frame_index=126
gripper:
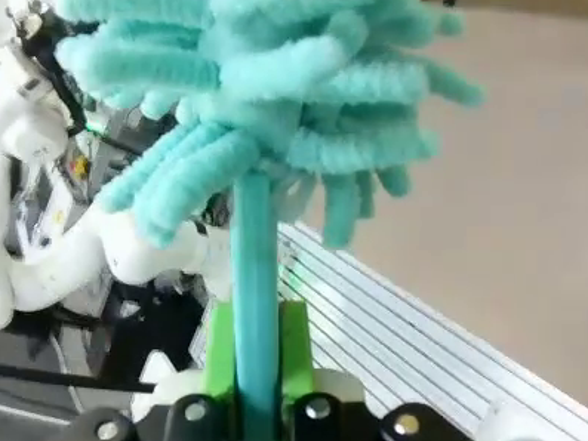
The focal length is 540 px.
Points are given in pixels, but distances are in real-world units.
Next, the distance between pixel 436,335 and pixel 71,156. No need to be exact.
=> ~226 cm.
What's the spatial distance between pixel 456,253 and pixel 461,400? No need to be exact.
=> ~26 cm.
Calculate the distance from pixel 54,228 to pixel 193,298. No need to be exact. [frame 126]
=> ~82 cm.
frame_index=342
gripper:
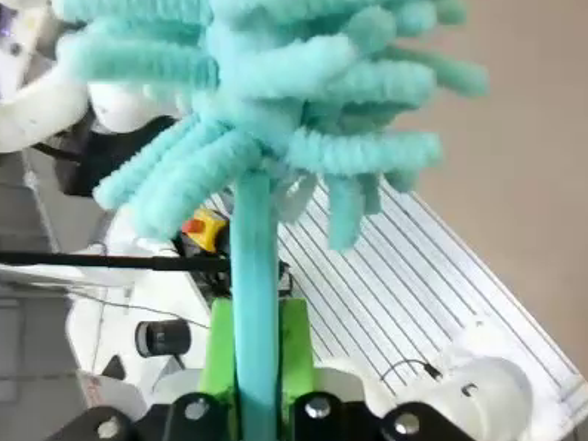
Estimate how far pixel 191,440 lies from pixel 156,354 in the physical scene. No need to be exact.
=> ~108 cm.
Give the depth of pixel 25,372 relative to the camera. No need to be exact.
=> ~331 cm.
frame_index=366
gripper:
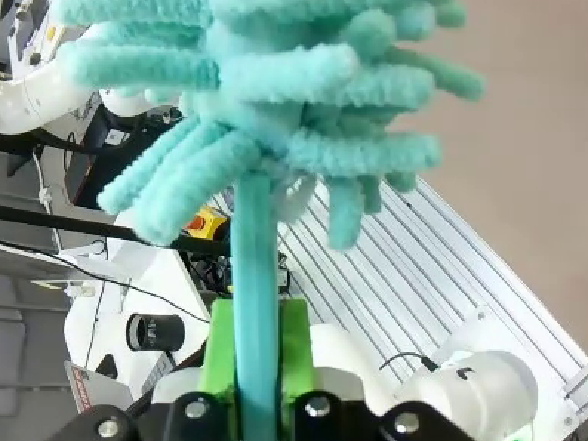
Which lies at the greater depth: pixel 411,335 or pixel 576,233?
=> Pixel 411,335.
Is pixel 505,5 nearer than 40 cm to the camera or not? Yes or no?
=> No.
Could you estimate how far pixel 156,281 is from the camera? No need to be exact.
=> ~121 cm.
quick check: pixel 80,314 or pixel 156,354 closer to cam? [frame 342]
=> Pixel 156,354.
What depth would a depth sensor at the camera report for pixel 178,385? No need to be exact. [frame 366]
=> ~11 cm.
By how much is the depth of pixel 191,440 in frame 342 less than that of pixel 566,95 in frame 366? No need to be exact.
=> 49 cm.
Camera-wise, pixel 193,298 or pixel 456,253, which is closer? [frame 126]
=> Pixel 456,253.
